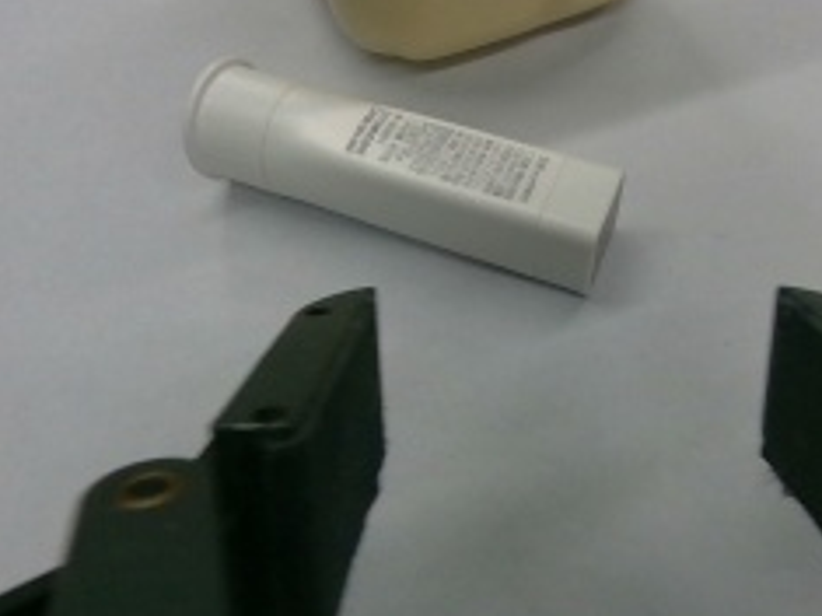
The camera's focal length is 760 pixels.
How far should the jaws open to grab the small white tube at [512, 204]? Answer: approximately 23 mm
What is the length of the small white tube at [512, 204] at its widest or tallest, whichever is longer? Answer: approximately 88 mm
I want to know how far the small white tube at [512, 204] is from the camera. Answer: approximately 143 mm
